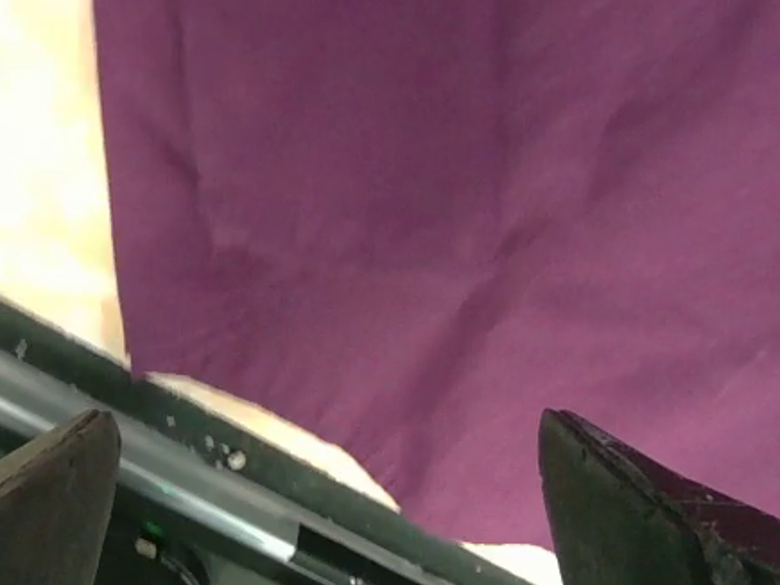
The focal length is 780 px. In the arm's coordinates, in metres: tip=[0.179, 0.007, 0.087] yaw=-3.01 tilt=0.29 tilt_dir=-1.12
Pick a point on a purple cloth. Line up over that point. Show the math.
Purple cloth: at (594, 148)
Spot straight below the gripper: (349, 237)
Gap right in the image ≈ 0.059 m
Gap up in the image ≈ 0.028 m
Image right, in the arm's axes = (cos(yaw), sin(yaw)) = (cos(-3.01), sin(-3.01)) = (-0.991, -0.131)
Image up, in the arm's axes = (-sin(yaw), cos(yaw)) = (0.131, -0.991)
Move = gap right × image right + gap up × image up = 0.059 × (-0.991, -0.131) + 0.028 × (0.131, -0.991) = (-0.055, -0.035) m
Target = tip + move = (0.179, 0.007) + (-0.055, -0.035) = (0.124, -0.028) m
Length of the move = √((-0.055)² + (-0.035)²) = 0.065 m
Already lined up (within 0.02 m)? 0.065 ≥ 0.02, so no
